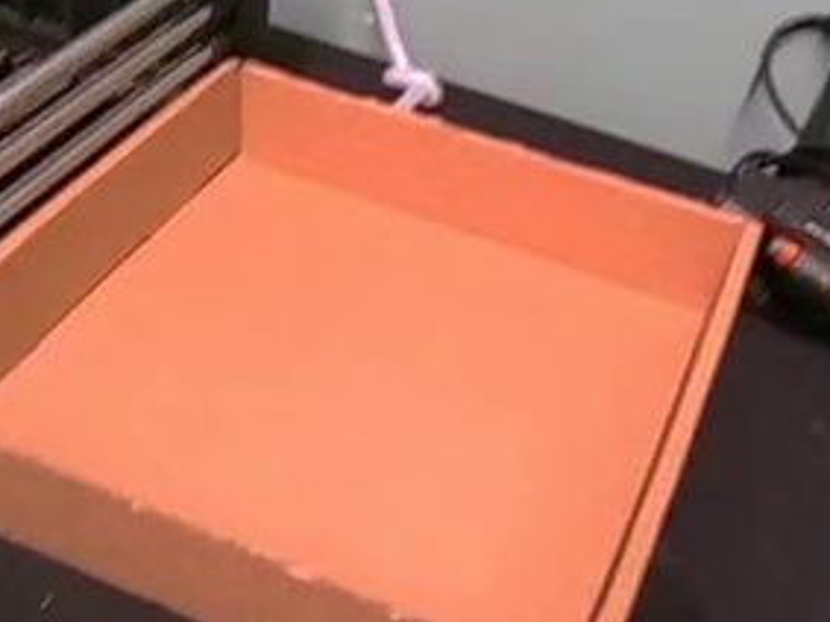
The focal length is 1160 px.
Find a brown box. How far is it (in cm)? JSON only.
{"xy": [338, 374], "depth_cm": 36.2}
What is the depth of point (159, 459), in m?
0.33
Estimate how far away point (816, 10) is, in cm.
43.7
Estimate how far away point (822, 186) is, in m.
0.39
